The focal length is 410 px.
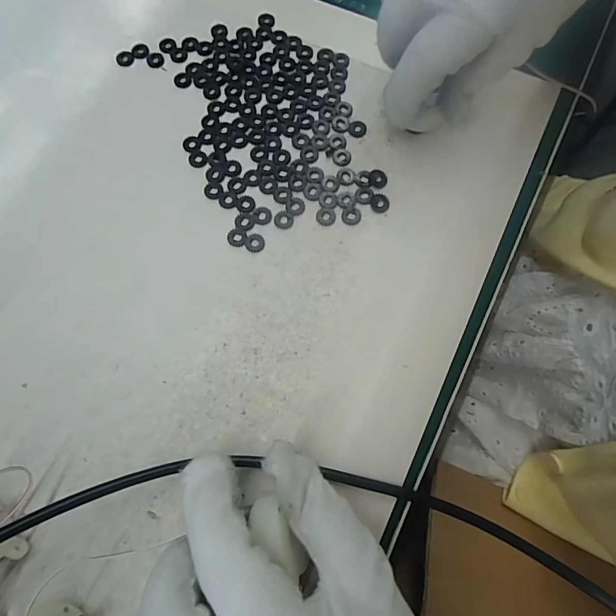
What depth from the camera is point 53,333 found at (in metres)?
0.21

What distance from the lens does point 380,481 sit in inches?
7.35

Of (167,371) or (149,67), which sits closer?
(167,371)

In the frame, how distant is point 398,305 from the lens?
0.700ft

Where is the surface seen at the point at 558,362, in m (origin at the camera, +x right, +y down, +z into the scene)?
(0.160, 0.035, 0.261)

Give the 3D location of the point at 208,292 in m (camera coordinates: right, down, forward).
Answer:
(-0.052, -0.008, 0.215)

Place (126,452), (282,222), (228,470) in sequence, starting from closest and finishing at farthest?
(228,470)
(126,452)
(282,222)

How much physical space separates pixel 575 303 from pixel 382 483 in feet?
0.54

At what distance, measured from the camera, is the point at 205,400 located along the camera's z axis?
0.20m

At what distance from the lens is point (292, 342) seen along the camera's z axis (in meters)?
0.21

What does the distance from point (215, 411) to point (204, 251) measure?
8.4 centimetres

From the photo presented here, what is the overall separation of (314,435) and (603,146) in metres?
1.36

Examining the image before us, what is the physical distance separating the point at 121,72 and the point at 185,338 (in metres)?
0.18

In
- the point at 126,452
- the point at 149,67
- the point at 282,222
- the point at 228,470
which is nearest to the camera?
the point at 228,470

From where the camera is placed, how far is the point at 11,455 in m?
0.19

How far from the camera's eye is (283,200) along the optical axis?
0.753 feet

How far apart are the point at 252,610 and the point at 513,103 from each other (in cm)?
27.9

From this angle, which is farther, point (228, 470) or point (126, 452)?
point (126, 452)

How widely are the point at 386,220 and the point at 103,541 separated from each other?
208 millimetres

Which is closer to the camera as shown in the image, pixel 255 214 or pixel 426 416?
pixel 426 416

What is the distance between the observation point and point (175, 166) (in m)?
0.24

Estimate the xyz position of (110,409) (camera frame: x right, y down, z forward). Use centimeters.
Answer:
(-9.7, 4.9, 20.0)

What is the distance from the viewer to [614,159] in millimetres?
1166
